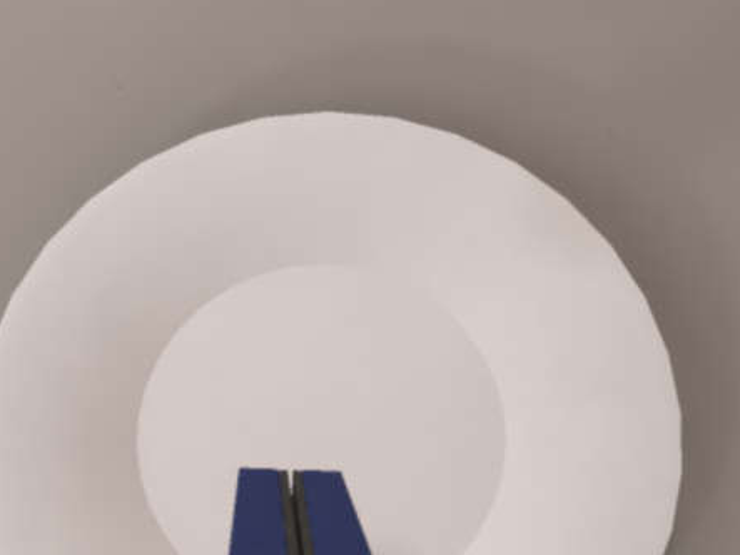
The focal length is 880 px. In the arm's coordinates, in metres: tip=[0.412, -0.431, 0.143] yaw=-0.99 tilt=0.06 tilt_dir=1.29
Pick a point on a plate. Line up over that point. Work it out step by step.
Plate: pixel (346, 360)
Going straight down, the gripper lands at: (282, 397)
Gap right in the picture ≈ 0.013 m
Gap up in the picture ≈ 0.008 m
Picture right, in the arm's axes = (cos(yaw), sin(yaw)) = (cos(-0.99), sin(-0.99)) = (0.549, -0.836)
Picture up, in the arm's axes = (-sin(yaw), cos(yaw)) = (0.836, 0.549)
Move = gap right · picture right + gap up · picture up = 0.013 · (0.549, -0.836) + 0.008 · (0.836, 0.549) = (0.014, -0.006) m
New position = tip + move = (0.412, -0.431) + (0.014, -0.006) = (0.426, -0.437) m
Length of the move = √(0.014² + (-0.006)²) = 0.015 m
Lined up before the move (within 0.02 m)? 0.015 < 0.02, so yes
